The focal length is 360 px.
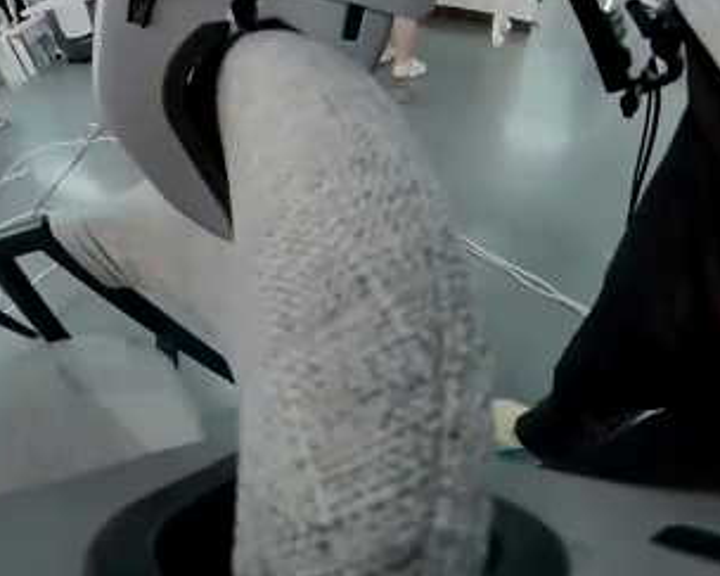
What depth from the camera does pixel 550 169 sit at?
4.315 feet

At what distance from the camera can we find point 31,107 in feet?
6.22

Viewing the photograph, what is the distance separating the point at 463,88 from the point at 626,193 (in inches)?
36.19

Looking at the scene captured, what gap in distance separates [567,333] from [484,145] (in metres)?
0.83

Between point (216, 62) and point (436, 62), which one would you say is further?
point (436, 62)

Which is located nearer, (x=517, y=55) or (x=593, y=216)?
(x=593, y=216)

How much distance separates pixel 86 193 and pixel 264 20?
1.67m

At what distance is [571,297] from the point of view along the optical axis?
1010 mm

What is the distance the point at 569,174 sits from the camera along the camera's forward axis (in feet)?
4.27

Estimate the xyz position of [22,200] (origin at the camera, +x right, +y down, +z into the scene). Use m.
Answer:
(-1.624, -0.401, 1.250)

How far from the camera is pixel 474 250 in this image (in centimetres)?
109.6

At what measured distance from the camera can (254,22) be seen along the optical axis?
0.10m

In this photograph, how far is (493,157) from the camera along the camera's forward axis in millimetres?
1341

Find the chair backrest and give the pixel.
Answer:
(337,340)

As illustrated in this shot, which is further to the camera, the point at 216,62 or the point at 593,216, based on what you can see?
the point at 593,216

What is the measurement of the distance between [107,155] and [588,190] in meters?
2.15

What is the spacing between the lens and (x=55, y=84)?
2.13 meters

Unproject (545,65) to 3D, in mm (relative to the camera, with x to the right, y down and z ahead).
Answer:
(1168, -1318, 1845)
